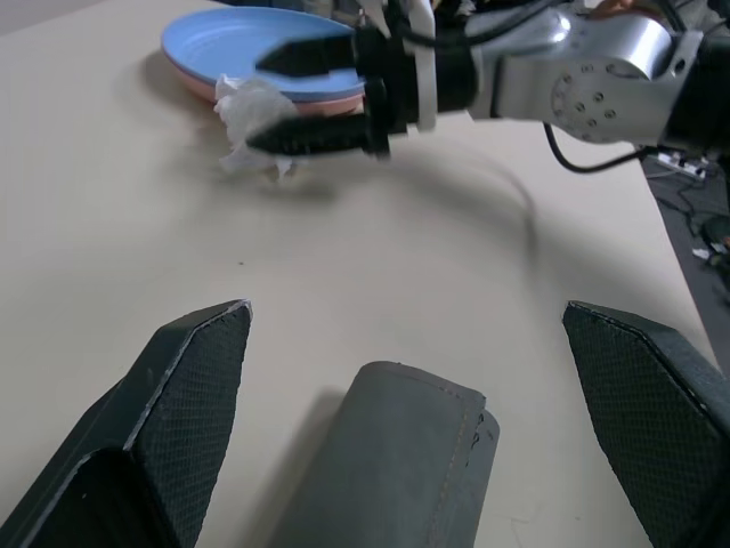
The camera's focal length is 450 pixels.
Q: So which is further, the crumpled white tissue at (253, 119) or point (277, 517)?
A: Probably the crumpled white tissue at (253, 119).
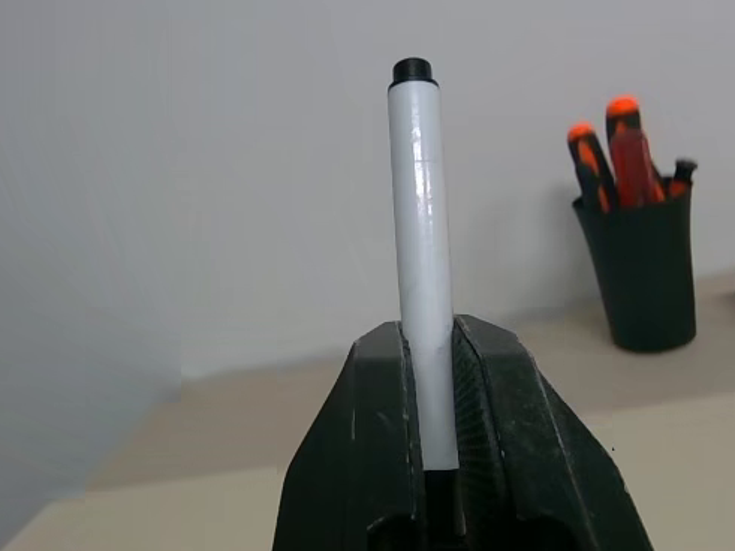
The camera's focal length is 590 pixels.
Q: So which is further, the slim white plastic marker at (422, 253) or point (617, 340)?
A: Probably point (617, 340).
